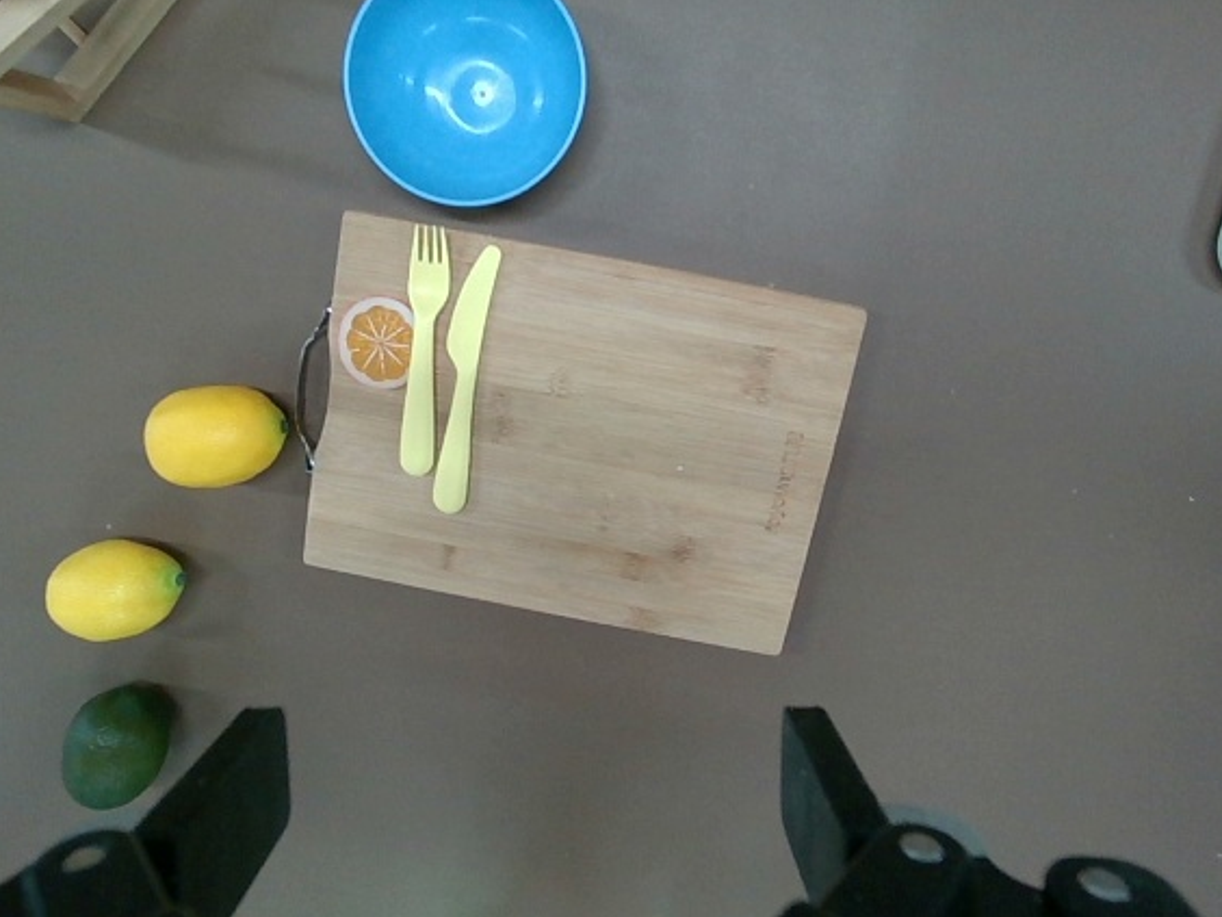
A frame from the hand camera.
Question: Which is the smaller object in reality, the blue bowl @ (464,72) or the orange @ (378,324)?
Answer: the orange

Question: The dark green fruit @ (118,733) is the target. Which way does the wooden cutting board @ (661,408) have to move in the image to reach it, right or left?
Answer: left

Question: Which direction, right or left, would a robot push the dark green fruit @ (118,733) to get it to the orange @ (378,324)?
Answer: right

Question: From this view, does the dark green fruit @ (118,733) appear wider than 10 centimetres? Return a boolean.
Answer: false

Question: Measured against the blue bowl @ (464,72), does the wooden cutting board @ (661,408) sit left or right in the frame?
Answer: right

